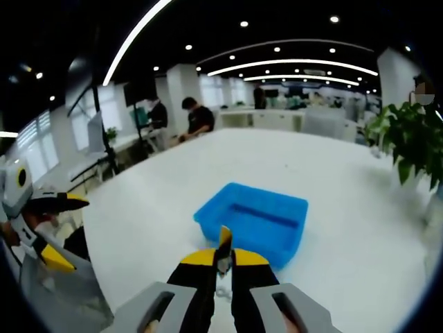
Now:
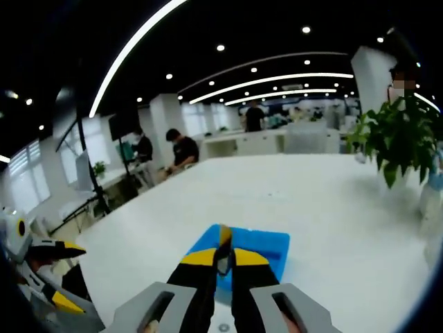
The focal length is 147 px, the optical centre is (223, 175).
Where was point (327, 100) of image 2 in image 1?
[348, 91]
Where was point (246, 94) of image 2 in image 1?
[267, 72]
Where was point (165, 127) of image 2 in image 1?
[181, 96]
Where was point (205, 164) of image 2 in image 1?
[219, 132]
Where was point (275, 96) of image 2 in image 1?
[296, 78]
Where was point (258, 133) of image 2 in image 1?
[276, 111]
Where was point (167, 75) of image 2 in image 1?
[187, 46]
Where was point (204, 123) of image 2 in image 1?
[221, 95]
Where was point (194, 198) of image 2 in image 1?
[208, 161]
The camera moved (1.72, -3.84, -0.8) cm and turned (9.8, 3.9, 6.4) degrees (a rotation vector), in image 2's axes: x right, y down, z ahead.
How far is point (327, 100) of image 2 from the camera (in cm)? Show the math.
Same point in image 1: (348, 91)
Lens distortion: too large to triangulate
Depth ~ 368.0 cm
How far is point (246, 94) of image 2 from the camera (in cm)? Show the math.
Same point in image 1: (267, 72)
Lens distortion: too large to triangulate
Depth ~ 482.5 cm
